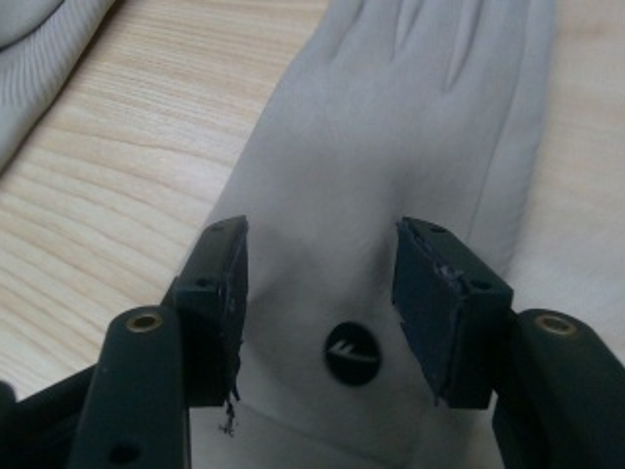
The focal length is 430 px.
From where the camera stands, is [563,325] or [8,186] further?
[8,186]

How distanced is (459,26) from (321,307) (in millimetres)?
109

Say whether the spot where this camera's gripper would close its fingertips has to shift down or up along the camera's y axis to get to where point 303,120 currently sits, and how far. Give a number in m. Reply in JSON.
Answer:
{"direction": "up", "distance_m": 0.041}

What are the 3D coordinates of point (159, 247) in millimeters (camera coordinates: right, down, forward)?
(-50, 4, 135)

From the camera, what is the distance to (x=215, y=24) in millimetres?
178

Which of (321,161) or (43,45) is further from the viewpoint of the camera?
(43,45)

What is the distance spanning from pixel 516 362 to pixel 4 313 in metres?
0.14

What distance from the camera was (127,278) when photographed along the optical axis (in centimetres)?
13.1

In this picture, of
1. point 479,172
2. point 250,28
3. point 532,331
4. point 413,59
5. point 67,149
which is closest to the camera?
point 532,331

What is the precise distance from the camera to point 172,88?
164 mm

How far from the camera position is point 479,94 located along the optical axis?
0.403 ft

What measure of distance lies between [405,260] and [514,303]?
4.7 cm

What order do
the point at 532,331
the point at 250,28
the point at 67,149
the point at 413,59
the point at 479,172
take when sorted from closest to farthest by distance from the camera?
the point at 532,331, the point at 479,172, the point at 413,59, the point at 67,149, the point at 250,28

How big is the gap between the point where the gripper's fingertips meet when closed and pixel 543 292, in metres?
0.06

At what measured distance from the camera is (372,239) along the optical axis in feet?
0.34

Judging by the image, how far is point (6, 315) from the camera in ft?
0.42

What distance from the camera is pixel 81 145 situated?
155 millimetres

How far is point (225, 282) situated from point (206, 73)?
4.75 inches

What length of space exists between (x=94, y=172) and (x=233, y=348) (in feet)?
0.35

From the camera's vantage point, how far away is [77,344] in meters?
0.12

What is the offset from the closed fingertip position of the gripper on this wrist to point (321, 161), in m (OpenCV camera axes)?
(0.002, -0.027, 0.006)

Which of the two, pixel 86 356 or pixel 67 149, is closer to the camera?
pixel 86 356

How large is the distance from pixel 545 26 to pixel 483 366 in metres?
0.14

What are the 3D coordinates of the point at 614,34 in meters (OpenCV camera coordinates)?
(0.106, -0.070, 0.157)

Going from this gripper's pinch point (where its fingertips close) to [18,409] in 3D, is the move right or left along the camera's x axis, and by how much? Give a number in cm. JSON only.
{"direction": "left", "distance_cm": 3.9}

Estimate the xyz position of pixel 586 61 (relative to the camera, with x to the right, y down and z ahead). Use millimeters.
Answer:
(94, -59, 152)

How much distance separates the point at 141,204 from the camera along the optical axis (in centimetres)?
14.2
